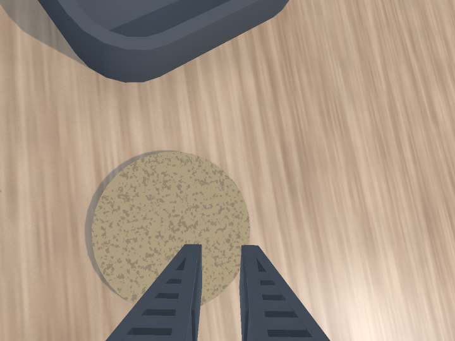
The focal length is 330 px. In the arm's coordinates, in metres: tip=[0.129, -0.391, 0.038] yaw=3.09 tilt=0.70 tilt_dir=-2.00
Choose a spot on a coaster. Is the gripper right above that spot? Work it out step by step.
Coaster: at (168, 220)
Where the gripper would land, going straight down: (168, 252)
Gap right in the image ≈ -0.001 m
Gap up in the image ≈ 0.018 m
Image right, in the arm's axes = (cos(yaw), sin(yaw)) = (cos(3.09), sin(3.09)) = (-0.999, 0.052)
Image up, in the arm's axes = (-sin(yaw), cos(yaw)) = (-0.052, -0.999)
Move = gap right * image right + gap up * image up = -0.001 * (-0.999, 0.052) + 0.018 * (-0.052, -0.999) = (0.000, -0.018) m
New position = tip + move = (0.129, -0.391) + (0.000, -0.018) = (0.129, -0.409) m
Length of the move = sqrt(0.000^2 + (-0.018)^2) = 0.018 m
Lined up (within 0.02 m)? 0.018 < 0.02, so yes
